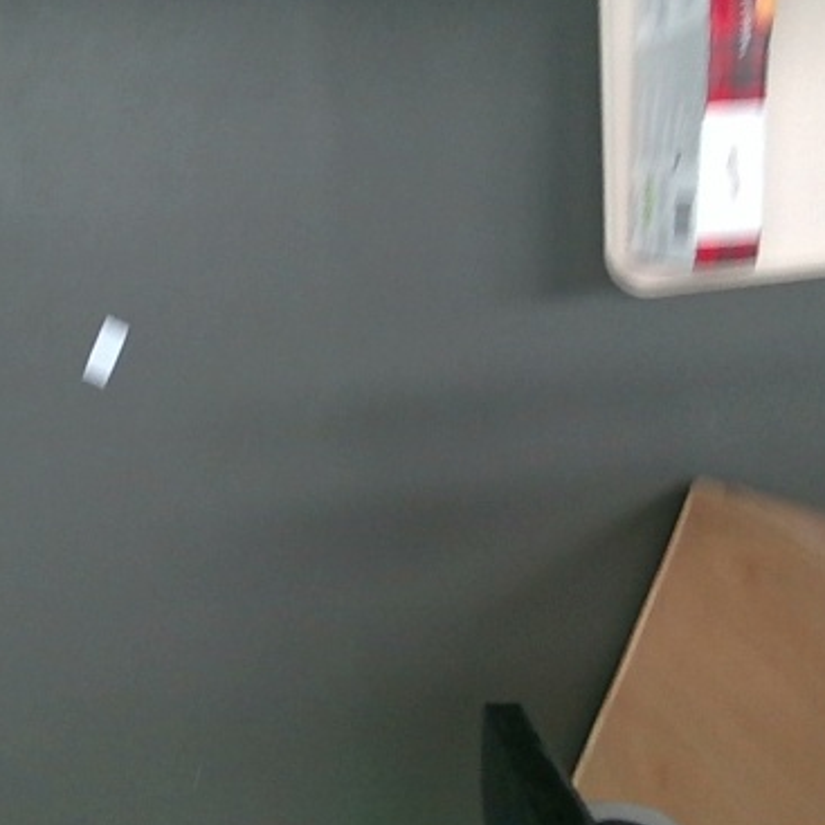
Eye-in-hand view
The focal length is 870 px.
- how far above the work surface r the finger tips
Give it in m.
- The drop is 0.471m.
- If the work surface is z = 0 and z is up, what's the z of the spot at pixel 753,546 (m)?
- Its height is 0.094m.
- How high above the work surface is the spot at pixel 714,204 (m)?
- It's 0.095m up.
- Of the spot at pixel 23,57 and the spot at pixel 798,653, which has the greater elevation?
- It's the spot at pixel 798,653.
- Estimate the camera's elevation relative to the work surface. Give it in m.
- It's 0.615m up.
